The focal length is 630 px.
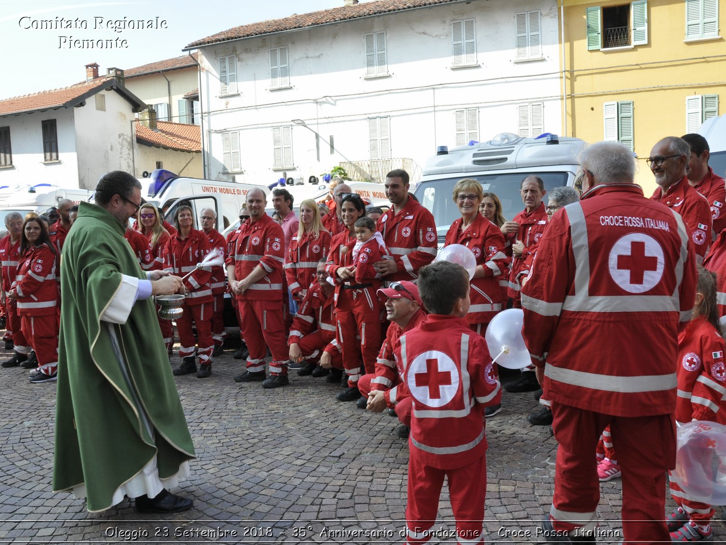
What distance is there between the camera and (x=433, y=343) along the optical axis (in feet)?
10.4

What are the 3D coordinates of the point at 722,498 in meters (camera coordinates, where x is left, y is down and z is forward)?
(-1.89, 1.19, 3.30)

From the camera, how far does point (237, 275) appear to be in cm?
779

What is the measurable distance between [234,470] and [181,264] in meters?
4.26

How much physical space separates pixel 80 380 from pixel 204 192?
437 inches

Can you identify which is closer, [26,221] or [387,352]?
[387,352]

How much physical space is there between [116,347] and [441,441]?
218cm

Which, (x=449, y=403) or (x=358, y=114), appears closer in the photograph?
(x=449, y=403)

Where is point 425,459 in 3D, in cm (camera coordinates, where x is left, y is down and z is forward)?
(-31, 92, 308)

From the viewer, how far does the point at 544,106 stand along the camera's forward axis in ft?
78.5

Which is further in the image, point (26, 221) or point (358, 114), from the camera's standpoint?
point (358, 114)

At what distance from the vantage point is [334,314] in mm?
6860

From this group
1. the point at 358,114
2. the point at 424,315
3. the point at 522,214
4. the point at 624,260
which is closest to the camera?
the point at 624,260

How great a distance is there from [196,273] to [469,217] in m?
3.77

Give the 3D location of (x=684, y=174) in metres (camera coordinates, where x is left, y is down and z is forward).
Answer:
(-2.51, -0.77, 4.89)

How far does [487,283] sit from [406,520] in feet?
10.6

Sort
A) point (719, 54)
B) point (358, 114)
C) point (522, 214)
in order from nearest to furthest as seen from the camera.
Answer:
1. point (522, 214)
2. point (719, 54)
3. point (358, 114)

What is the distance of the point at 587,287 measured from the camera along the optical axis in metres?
3.07

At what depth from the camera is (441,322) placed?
10.6 ft

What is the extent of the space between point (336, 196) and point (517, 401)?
398cm

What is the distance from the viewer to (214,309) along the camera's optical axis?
9.27 meters

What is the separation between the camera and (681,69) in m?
22.4

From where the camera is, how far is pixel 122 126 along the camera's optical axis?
1179 inches
